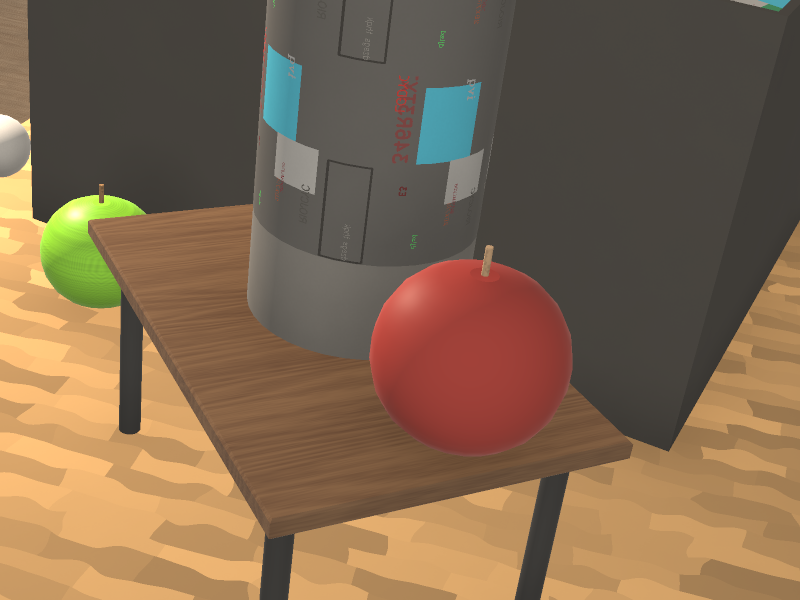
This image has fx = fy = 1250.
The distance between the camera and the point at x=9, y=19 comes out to 303.3cm.
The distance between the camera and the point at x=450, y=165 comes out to 44.2cm.
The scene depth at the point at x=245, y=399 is 43.8cm.
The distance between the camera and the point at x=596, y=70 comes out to 55.9cm.
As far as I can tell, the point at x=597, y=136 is 57.1cm from the camera.
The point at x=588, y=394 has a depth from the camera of 62.7cm.
